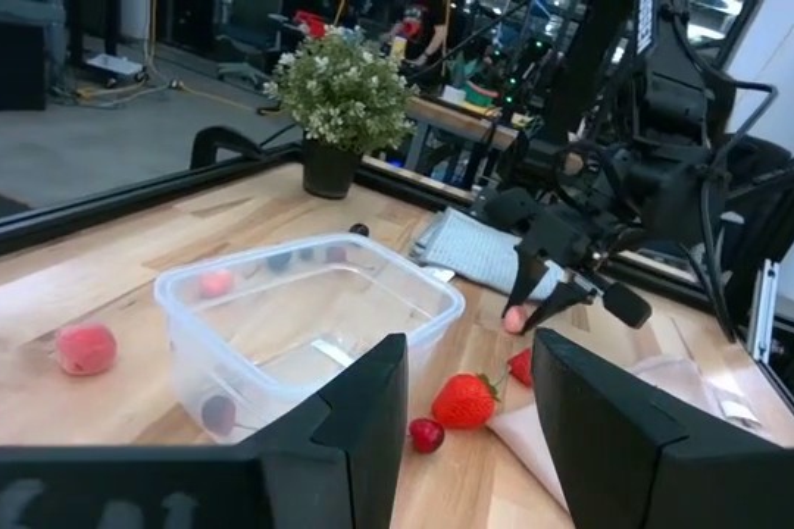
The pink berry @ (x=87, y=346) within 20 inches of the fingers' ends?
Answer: yes
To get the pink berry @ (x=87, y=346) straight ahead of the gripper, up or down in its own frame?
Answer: down
